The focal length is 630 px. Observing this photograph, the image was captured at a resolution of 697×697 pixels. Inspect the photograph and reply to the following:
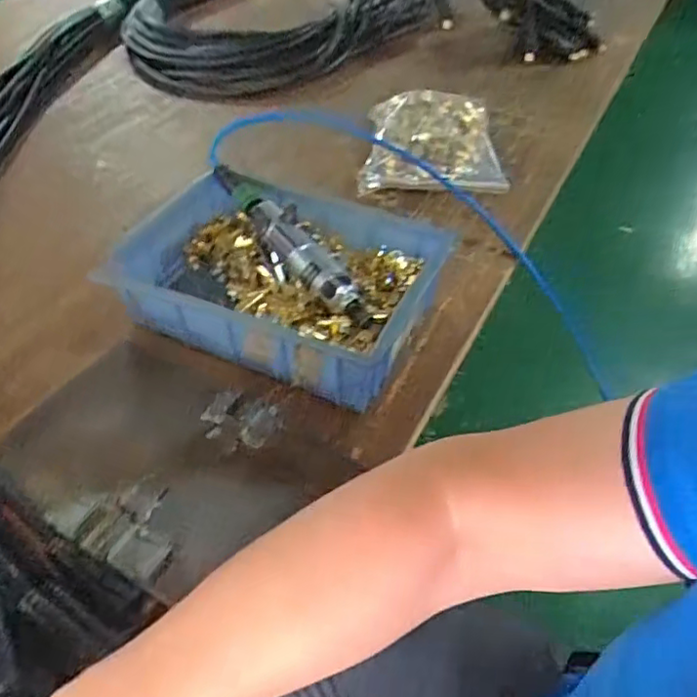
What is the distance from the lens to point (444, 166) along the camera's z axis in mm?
812

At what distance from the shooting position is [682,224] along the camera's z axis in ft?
7.910

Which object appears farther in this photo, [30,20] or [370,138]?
[30,20]

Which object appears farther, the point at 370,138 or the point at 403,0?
the point at 403,0

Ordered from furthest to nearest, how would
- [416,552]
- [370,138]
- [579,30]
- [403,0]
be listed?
[403,0], [579,30], [370,138], [416,552]

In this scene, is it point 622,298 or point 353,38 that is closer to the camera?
point 353,38

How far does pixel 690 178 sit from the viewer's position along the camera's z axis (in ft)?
7.601

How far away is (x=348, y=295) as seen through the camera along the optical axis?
0.593 meters

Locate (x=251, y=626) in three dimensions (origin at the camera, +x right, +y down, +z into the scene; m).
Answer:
(-0.051, 0.145, 0.328)

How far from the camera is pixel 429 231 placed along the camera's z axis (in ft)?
2.053

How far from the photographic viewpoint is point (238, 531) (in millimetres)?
484

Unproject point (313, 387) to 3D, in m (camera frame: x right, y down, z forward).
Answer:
(-0.031, 0.035, 0.570)

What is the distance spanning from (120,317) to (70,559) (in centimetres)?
26.1

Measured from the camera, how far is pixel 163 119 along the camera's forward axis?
0.978 metres

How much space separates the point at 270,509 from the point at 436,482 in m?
0.203

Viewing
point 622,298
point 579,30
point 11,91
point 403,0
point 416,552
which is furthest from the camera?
point 622,298

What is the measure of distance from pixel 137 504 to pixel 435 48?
94.3cm

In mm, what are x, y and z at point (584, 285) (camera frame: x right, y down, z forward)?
(731, -195, 1949)

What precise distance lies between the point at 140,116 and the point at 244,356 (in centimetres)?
60.7

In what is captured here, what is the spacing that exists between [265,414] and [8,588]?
225mm

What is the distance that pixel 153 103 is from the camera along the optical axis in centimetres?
99.9

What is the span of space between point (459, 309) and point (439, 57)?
0.644 m

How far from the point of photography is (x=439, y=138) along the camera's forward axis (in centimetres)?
84.1
